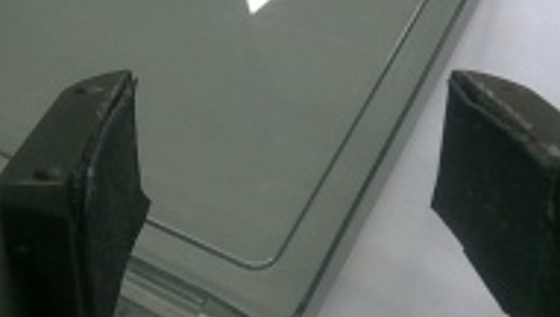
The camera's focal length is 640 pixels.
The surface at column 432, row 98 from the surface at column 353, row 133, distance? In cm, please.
Roughly 2.4 centimeters
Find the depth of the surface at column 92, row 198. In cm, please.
Roughly 7.6 centimeters
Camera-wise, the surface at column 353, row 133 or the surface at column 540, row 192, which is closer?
The surface at column 540, row 192
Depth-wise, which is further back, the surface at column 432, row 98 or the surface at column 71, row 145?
The surface at column 432, row 98
